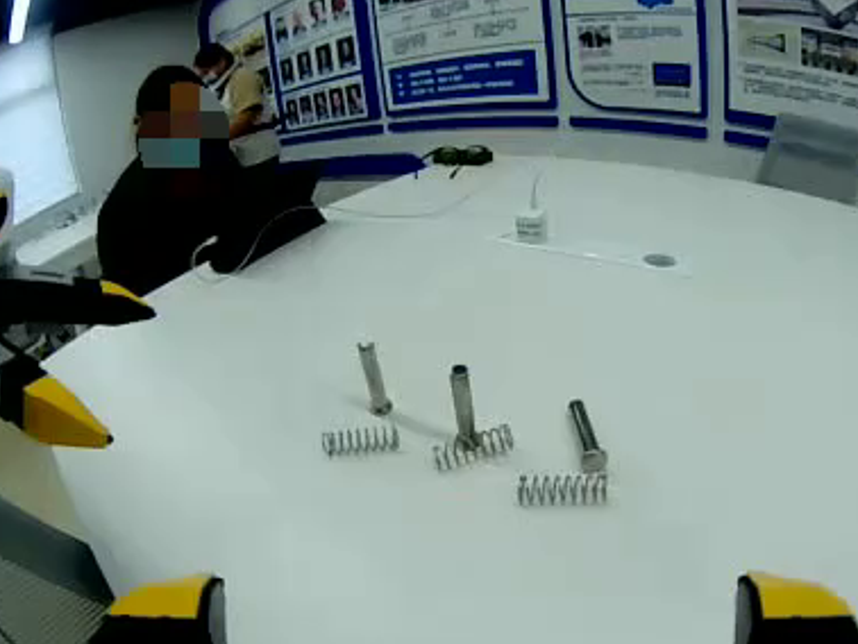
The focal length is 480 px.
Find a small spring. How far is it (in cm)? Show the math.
Location: (536, 488)
Endpoints: (518, 491), (606, 488)
Apparent size = √((606 - 518)² + (491 - 488)²) = 88 px
True size ≈ 5.1 cm
Distance from the camera = focal length × true size / apparent size = 480 × 5.1 / 88 = 27.8 cm
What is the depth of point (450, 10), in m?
2.092
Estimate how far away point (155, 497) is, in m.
0.279
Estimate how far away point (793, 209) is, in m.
0.721
